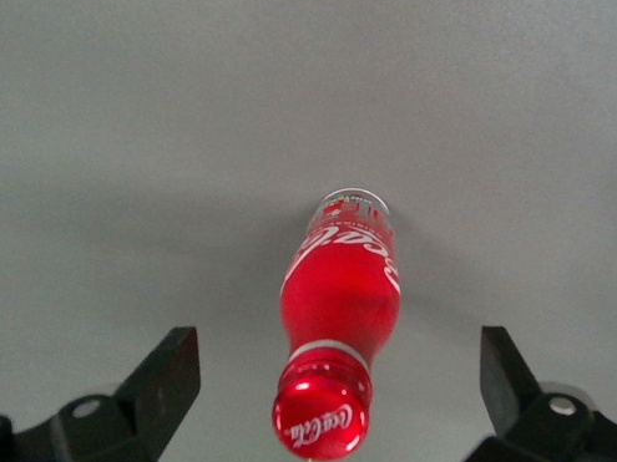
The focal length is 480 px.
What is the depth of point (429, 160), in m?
0.305
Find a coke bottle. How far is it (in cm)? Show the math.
Location: (340, 292)
Endpoints: (282, 321), (392, 328)
Size in the image = sqrt((392 - 282)^2 + (328 - 321)^2) = 110 px
Actual size: about 4.4 cm
Depth = focal length * actual size / size in the image = 480 * 4.4 / 110 = 19.2 cm
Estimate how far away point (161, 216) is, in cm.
31.5
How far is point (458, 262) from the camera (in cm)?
31.6
